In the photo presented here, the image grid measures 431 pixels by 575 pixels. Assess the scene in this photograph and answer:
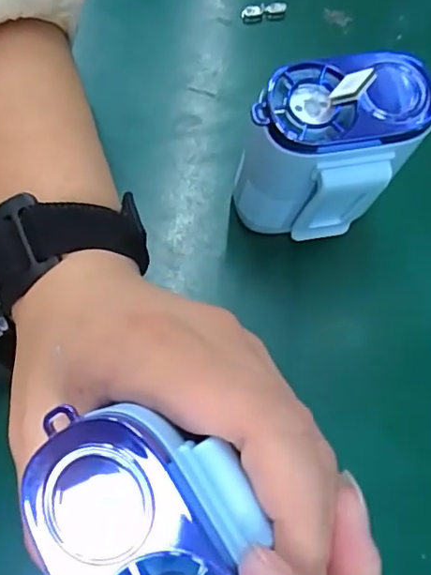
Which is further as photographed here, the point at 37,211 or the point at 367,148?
the point at 367,148

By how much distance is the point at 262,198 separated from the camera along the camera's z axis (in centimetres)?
26.2

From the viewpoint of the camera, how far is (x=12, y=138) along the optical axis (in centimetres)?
21.5

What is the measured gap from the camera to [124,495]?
0.405ft

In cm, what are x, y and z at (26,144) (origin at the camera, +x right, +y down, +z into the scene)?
(-7.5, -5.6, 21.6)

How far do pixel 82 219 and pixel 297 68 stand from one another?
10.0 centimetres

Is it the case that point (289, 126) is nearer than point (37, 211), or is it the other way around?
point (37, 211)

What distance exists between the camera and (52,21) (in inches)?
9.82

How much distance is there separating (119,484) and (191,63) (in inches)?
10.25

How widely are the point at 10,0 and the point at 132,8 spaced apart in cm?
12.5

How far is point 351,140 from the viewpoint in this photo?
22.1cm

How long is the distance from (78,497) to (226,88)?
10.02 inches

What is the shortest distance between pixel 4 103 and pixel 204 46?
0.145 m

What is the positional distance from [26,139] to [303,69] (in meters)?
0.110

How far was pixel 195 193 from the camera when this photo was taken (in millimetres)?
294

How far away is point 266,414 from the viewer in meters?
0.131

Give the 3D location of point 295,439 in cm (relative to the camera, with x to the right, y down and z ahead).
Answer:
(1.7, 3.4, 12.9)

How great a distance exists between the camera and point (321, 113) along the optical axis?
0.733 ft

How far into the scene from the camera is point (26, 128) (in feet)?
0.719

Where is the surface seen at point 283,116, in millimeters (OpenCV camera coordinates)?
(24, -64, 221)
